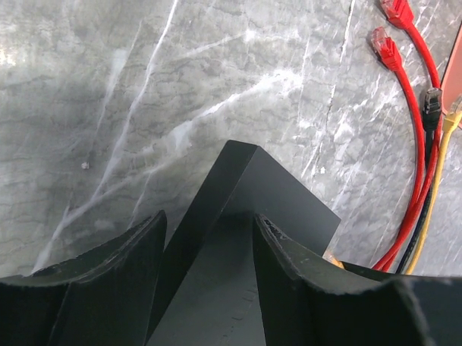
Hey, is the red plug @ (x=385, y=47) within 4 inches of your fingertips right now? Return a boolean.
False
